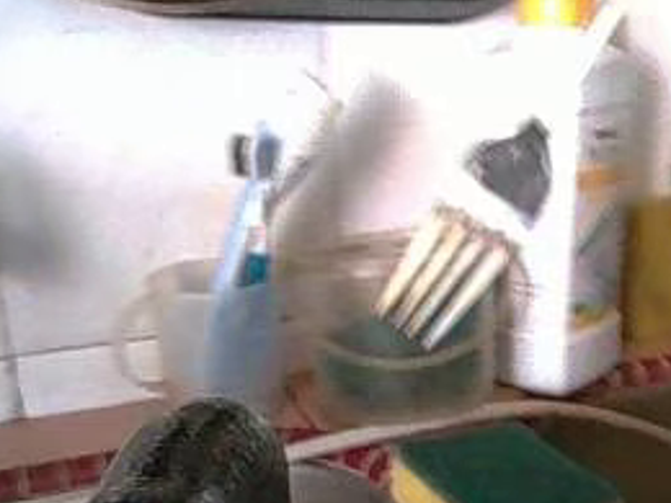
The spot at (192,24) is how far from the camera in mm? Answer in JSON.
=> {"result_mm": 575}
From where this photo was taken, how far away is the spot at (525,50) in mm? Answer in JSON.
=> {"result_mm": 561}
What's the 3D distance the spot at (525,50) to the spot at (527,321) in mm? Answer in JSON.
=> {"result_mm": 148}
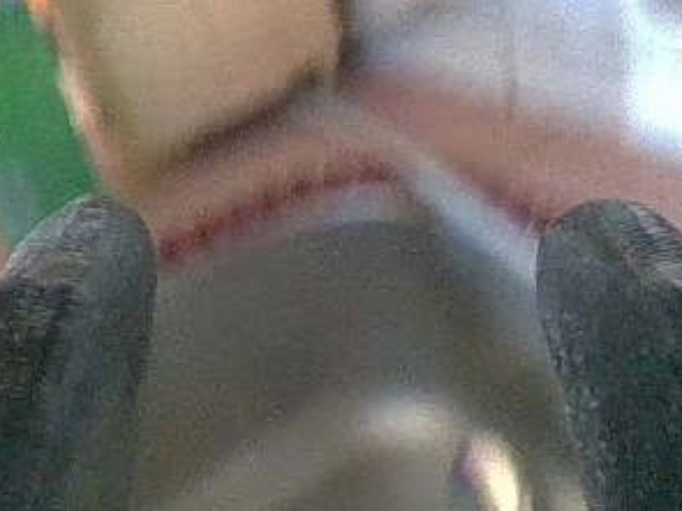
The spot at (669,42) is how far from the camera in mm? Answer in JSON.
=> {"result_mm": 379}
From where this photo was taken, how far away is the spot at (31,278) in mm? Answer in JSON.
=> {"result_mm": 78}
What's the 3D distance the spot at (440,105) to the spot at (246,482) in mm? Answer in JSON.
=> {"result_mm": 221}
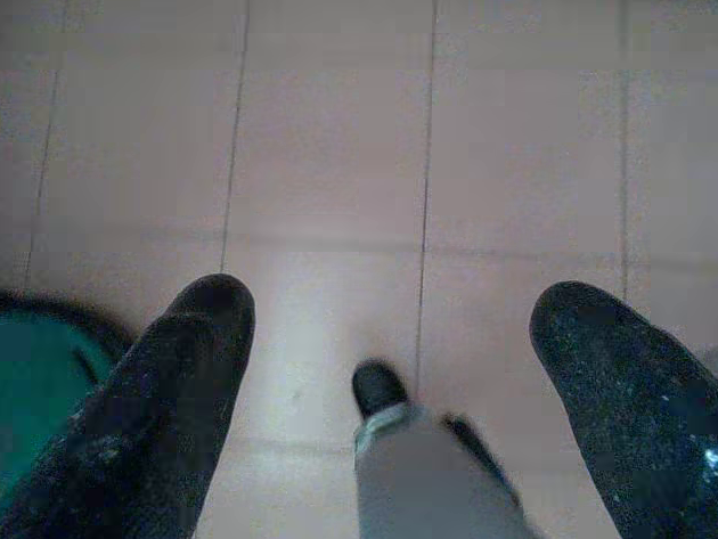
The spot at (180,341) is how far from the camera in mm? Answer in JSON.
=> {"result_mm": 70}
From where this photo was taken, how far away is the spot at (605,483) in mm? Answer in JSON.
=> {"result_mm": 76}
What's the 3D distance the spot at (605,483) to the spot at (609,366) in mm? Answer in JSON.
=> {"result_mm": 20}
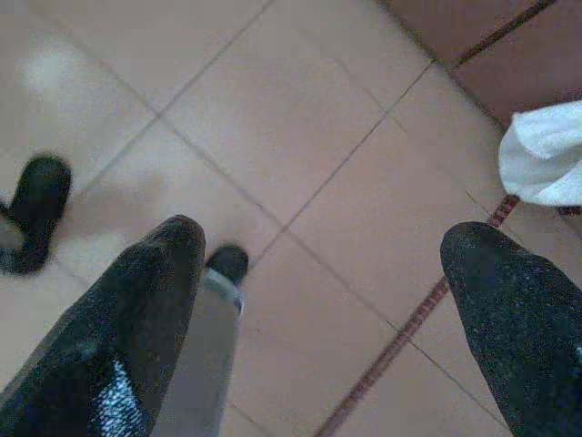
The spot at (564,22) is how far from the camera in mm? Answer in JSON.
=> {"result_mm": 463}
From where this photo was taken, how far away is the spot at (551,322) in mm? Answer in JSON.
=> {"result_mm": 61}
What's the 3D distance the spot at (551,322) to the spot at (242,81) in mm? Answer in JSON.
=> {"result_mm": 647}
